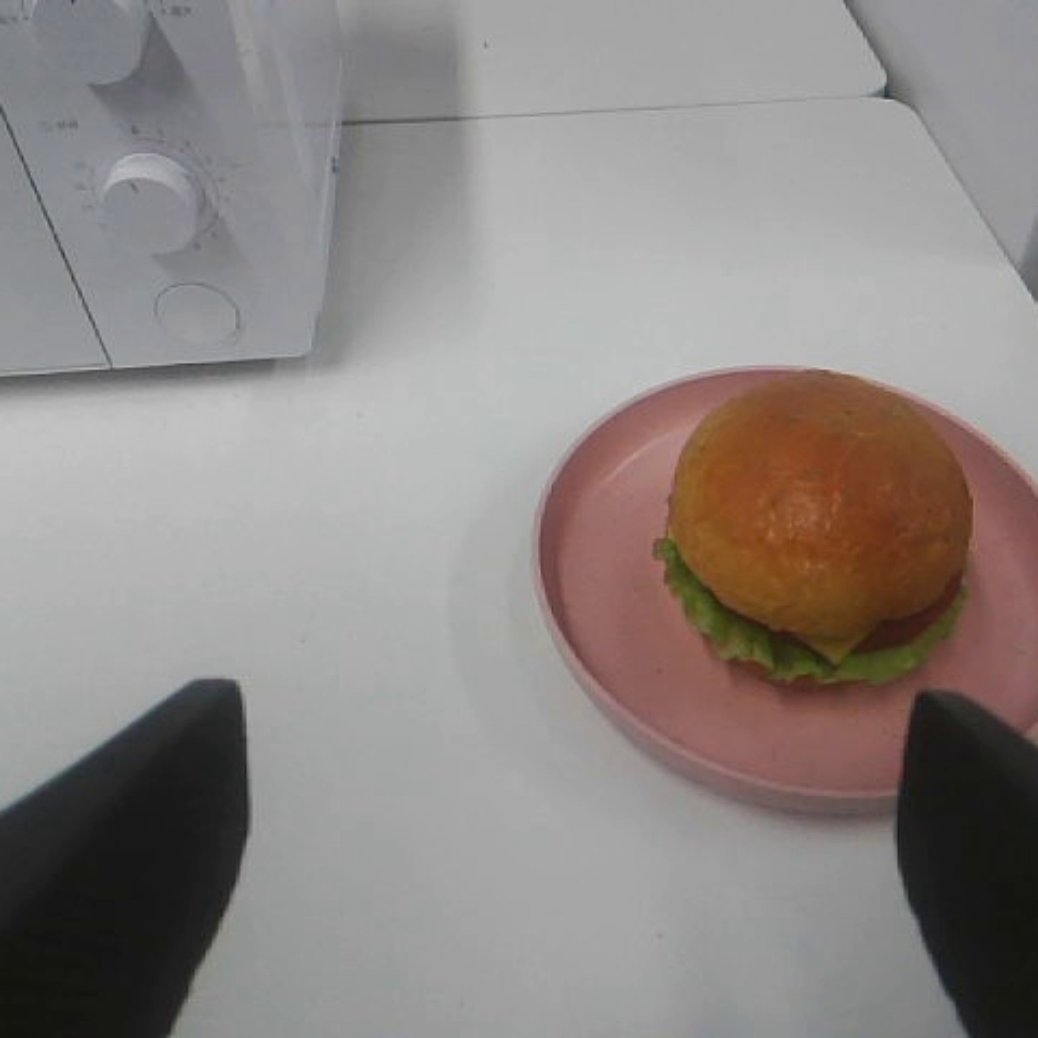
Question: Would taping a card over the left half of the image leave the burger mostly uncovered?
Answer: Yes

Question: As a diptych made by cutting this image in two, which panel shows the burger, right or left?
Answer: Right

